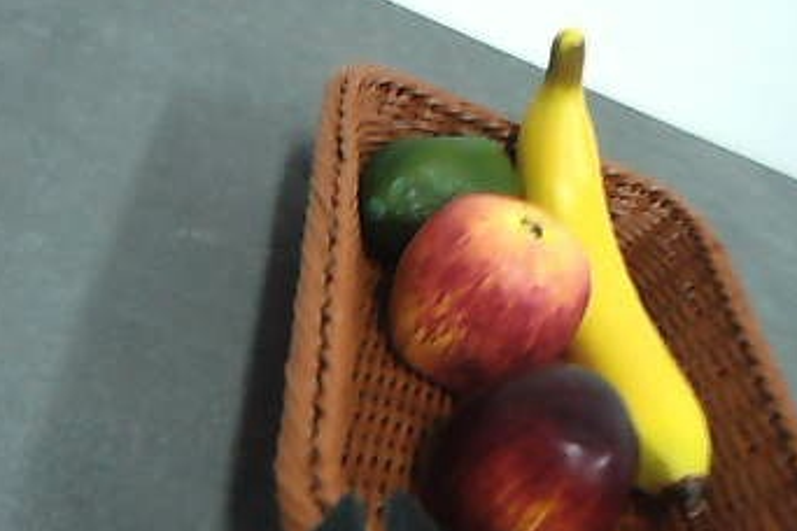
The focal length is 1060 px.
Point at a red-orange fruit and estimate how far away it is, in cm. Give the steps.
Position in the image: (485, 287)
Opposite edges: (445, 384), (534, 207)
Span in pixels = √((534 - 445)² + (384 - 207)²) = 198 px
True span ≈ 7.2 cm
Distance from the camera = focal length × true span / span in pixels = 1060 × 7.2 / 198 = 38.5 cm
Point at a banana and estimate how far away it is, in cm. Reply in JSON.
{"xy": [607, 282], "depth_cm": 42.6}
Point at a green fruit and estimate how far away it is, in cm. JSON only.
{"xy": [432, 182], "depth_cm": 42.0}
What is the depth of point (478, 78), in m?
0.70
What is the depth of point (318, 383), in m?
0.29
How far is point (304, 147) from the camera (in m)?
0.52
